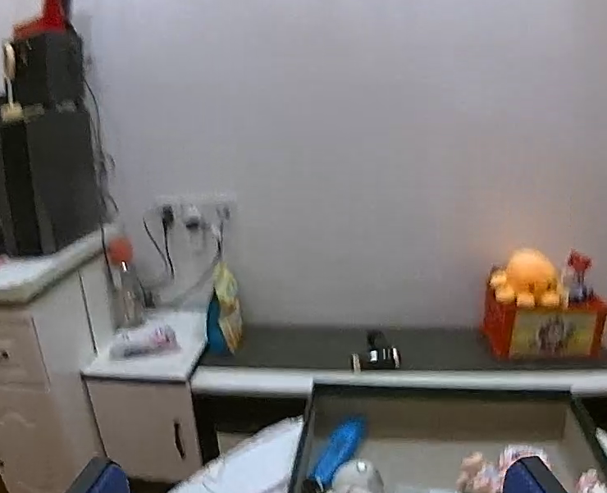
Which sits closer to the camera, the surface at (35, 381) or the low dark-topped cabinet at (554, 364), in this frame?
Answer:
The surface at (35, 381).
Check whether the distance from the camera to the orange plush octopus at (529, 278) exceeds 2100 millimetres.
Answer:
No
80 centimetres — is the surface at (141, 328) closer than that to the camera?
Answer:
No
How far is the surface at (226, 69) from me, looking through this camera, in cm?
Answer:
I'd estimate 135 centimetres.
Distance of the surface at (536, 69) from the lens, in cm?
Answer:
It's roughly 127 centimetres from the lens.
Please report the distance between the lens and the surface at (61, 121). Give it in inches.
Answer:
Depth: 47 inches.
